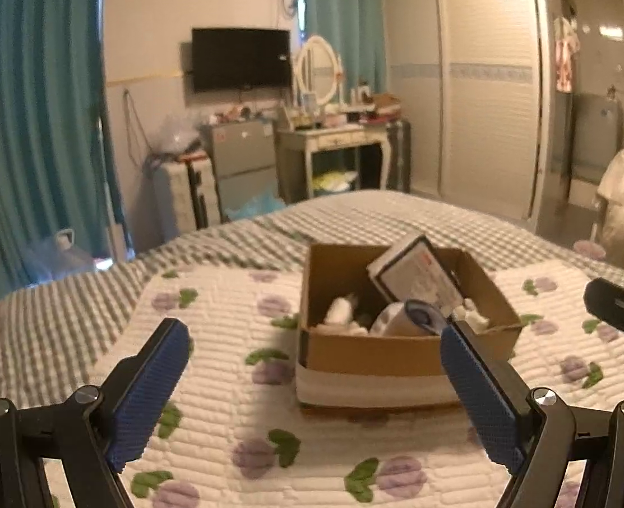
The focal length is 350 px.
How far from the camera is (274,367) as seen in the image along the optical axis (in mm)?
387

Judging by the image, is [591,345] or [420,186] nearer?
[591,345]

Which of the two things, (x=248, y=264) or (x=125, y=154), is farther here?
(x=125, y=154)

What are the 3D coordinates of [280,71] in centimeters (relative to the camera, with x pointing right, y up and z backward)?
(-22.5, 127.1, -218.0)

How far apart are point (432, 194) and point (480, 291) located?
8.420ft

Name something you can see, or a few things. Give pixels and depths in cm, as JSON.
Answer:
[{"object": "open cardboard box", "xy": [370, 351], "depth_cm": 28.1}, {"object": "flowered quilt", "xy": [258, 486], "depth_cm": 26.4}, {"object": "flat printed packet", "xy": [419, 274], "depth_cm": 39.6}]

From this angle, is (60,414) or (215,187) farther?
(215,187)

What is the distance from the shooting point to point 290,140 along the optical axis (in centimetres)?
218.6

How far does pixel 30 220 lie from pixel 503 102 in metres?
3.19

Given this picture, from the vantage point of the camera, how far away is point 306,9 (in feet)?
6.92

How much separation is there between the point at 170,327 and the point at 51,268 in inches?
70.02

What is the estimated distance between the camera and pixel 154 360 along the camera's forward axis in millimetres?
91

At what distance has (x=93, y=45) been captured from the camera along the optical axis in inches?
58.90

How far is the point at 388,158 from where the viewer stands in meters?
2.51

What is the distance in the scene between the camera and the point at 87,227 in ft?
6.06

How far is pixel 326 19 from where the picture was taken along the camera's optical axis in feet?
7.26

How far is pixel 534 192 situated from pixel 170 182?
7.554 ft

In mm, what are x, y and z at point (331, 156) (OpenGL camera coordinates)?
(149, 735, -2541)
